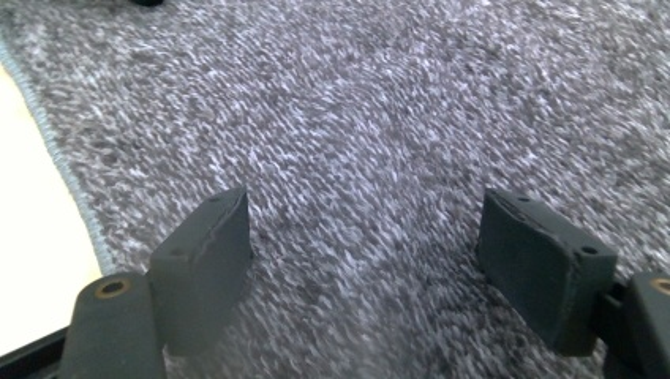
Between the spot at pixel (131, 166) and the spot at pixel (196, 324), which is nearer the lens?
Answer:
spot at pixel (196, 324)
Between the spot at pixel (256, 97) and the spot at pixel (621, 212), which is nearer the lens?
Answer:
spot at pixel (621, 212)
Between the spot at pixel (43, 59) and the spot at pixel (315, 158), which is nearer the lens?
Answer:
spot at pixel (315, 158)
Kindly provide the distance between the spot at pixel (43, 59) and the spot at pixel (315, 158). Measure in cm. Number only.
Answer:
14
What is the depth value of the spot at pixel (114, 119) (cm)? Number only.
Answer:
13
